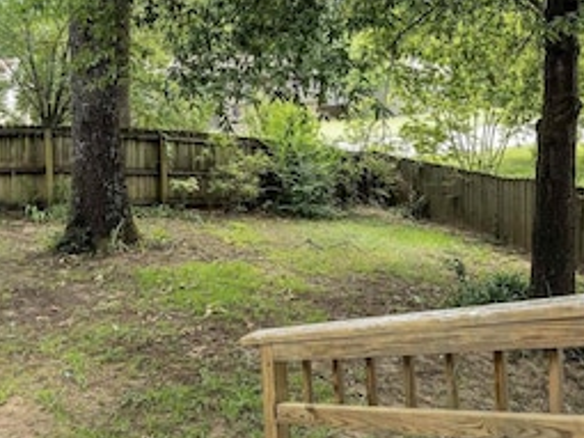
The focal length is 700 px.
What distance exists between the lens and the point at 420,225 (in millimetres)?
11979

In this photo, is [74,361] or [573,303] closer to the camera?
[573,303]

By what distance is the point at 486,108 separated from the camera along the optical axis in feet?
37.4

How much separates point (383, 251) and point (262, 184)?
123 inches

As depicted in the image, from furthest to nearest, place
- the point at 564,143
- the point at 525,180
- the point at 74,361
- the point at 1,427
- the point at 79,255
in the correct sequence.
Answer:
the point at 525,180
the point at 79,255
the point at 564,143
the point at 74,361
the point at 1,427

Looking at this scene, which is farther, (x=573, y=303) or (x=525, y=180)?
(x=525, y=180)

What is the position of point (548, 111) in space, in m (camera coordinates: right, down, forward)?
(1.95, -0.84, 5.48)

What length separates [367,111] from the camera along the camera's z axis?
5805 millimetres

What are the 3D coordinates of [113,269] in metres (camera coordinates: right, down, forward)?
(-1.75, 0.48, 6.71)

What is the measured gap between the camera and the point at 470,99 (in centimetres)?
1034

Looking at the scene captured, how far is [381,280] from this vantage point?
285 inches

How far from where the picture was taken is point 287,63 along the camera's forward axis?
4634 millimetres

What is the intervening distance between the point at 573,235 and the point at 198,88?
3.20 meters

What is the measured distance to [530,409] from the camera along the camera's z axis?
454 centimetres

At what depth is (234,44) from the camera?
4520mm

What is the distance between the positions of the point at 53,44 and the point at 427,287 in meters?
8.29

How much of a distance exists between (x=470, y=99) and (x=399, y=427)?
862 cm

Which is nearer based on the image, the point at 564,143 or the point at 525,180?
the point at 564,143

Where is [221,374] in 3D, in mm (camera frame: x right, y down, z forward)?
(-465, 979, 4507)

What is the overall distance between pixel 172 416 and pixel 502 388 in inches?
90.8

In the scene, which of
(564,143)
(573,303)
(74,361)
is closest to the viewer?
(573,303)

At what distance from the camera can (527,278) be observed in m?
6.71

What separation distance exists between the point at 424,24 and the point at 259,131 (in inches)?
242
